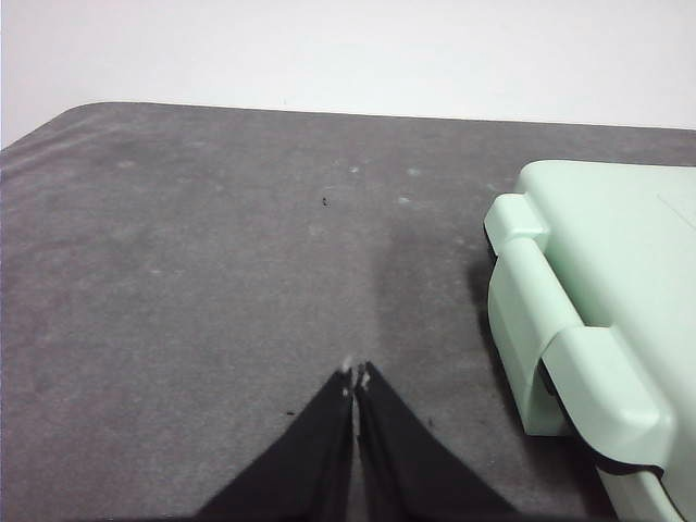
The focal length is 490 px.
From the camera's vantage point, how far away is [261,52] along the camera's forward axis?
2.125ft

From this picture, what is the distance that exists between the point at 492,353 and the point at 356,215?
0.622ft

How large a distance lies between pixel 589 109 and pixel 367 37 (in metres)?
0.330

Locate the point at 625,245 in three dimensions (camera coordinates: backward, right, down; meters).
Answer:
(-0.241, 0.131, -0.008)

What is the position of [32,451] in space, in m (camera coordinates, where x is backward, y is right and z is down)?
(-0.232, -0.152, 0.089)

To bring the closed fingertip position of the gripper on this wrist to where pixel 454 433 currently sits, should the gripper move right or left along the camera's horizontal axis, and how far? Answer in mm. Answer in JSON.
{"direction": "right", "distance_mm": 49}

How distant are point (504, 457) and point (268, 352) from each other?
0.462 ft

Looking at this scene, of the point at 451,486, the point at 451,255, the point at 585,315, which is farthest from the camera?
the point at 451,255

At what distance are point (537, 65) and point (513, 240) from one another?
1.623ft

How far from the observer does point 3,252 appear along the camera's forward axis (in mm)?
364

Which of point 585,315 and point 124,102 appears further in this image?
point 124,102

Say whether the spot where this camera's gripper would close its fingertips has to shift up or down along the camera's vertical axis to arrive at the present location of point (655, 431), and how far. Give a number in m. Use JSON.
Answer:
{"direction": "down", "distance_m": 0.027}

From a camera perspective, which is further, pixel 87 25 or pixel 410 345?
pixel 87 25

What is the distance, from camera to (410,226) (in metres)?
0.431

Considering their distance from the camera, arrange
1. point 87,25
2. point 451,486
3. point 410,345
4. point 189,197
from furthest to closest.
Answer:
point 87,25 → point 189,197 → point 410,345 → point 451,486

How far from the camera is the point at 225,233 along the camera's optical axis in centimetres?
40.5

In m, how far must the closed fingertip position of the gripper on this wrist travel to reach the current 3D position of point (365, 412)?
0.026

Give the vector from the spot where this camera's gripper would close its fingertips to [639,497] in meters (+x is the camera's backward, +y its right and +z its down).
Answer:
(-0.052, 0.099, 0.054)

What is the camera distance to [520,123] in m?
0.691

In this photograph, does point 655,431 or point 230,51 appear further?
point 230,51

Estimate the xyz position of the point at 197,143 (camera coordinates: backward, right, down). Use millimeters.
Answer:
(-569, -182, -136)

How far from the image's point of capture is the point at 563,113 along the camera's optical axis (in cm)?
70.3

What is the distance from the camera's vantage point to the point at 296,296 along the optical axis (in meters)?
0.340

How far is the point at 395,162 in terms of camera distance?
0.552 meters

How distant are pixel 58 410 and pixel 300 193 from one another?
28.2cm

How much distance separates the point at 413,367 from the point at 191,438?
0.414ft

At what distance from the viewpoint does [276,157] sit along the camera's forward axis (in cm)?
54.6
